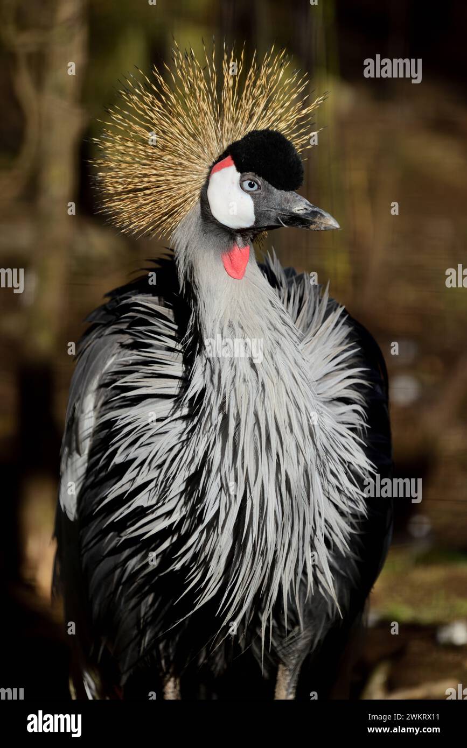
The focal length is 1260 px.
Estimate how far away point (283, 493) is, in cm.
96.5
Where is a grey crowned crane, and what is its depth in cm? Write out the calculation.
Position in the image: (216, 414)
Edge pixels: (216, 697), (225, 51)
Span in pixels = √((225 − 216)² + (697 − 51)²) = 646 px
True span ≈ 52.0 cm
Distance from the camera = focal length × true span ÷ span in pixels = 1260 × 52.0 ÷ 646 = 101.4 cm
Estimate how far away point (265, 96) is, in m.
1.01
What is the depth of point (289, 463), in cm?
96.0
